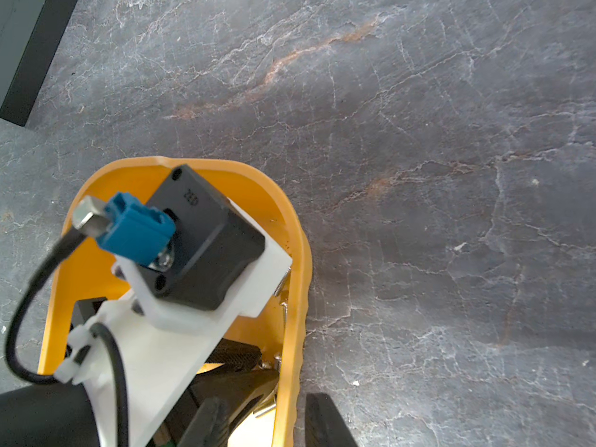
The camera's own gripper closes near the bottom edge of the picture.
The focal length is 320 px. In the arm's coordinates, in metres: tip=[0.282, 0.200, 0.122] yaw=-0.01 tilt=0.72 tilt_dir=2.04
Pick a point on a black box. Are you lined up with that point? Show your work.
Black box: pixel (19, 38)
Spot straight below the gripper: (337, 359)
Gap right in the picture: about -0.312 m
Gap up in the picture: about 0.281 m
Picture right, in the arm's axes = (cos(yaw), sin(yaw)) = (cos(-0.01), sin(-0.01)) = (1.000, -0.010)
Picture up, in the arm's axes = (-sin(yaw), cos(yaw)) = (0.010, 1.000)
Move = gap right * picture right + gap up * picture up = -0.312 * (1.000, -0.010) + 0.281 * (0.010, 1.000) = (-0.309, 0.284) m
Target = tip + move = (0.282, 0.200) + (-0.309, 0.284) = (-0.027, 0.484) m
Distance to move = sqrt((-0.309)^2 + 0.284^2) = 0.420 m
Lined up (within 0.02 m)? 0.420 >= 0.02, so no
